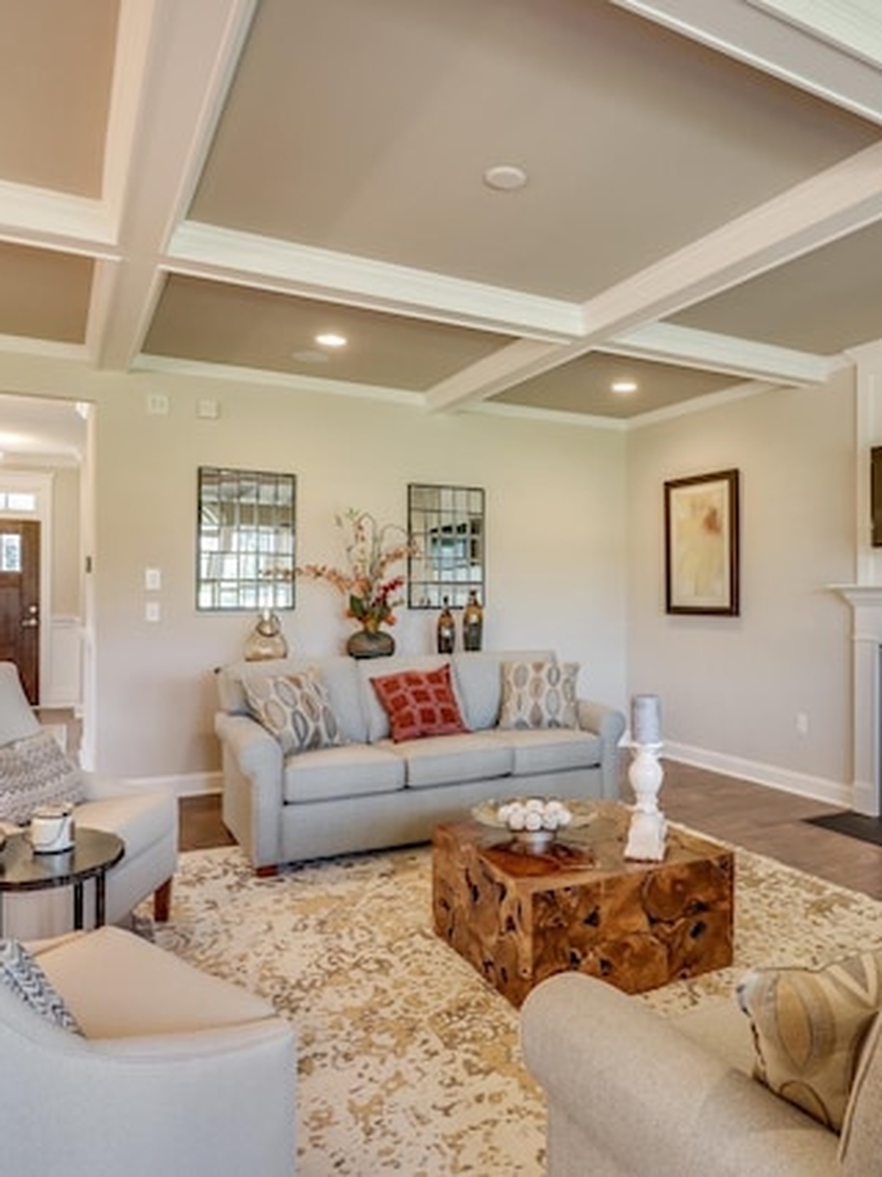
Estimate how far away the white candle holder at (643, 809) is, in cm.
271.1
